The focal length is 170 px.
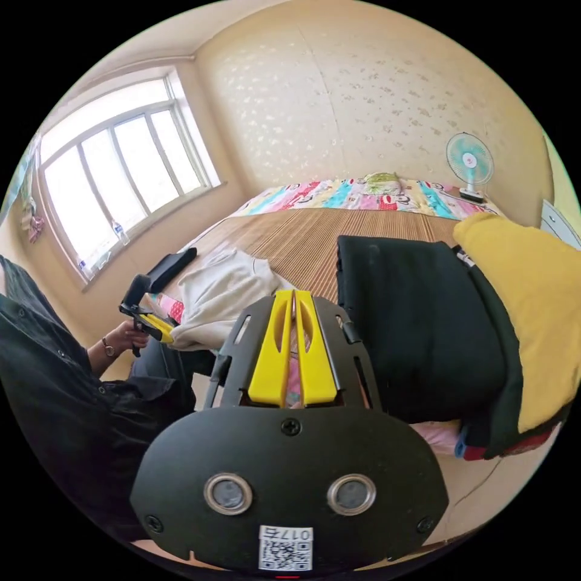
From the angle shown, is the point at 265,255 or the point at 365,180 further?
the point at 365,180

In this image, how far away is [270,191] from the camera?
1886 millimetres

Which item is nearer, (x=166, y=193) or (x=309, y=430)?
(x=309, y=430)

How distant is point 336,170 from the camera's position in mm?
1494

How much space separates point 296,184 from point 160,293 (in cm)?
188.8

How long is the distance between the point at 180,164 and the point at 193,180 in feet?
1.017

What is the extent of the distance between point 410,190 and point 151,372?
1921 millimetres

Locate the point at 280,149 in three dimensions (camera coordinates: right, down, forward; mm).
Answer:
(-114, -1735, 1564)

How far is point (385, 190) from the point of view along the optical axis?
3.428 ft

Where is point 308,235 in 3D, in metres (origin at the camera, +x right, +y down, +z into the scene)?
(0.095, -0.303, 0.816)

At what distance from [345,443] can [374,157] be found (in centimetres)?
199.5

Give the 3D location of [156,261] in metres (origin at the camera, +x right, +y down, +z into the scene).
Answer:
(-1.436, -0.374, 1.460)

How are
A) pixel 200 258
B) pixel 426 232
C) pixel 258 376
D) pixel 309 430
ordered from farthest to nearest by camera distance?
pixel 200 258 > pixel 426 232 > pixel 258 376 > pixel 309 430

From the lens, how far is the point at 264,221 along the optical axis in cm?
112.9

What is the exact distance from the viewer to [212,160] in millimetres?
1712

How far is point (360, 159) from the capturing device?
1286 mm

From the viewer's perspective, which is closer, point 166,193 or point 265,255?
point 265,255

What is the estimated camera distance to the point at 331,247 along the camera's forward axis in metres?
0.690

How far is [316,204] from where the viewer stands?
1146 mm

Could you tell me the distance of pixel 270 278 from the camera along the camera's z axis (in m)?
0.587

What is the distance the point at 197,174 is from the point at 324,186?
1.788 m

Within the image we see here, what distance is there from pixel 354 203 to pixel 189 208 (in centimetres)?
182.9

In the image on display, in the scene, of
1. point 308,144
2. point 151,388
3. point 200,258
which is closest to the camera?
point 151,388
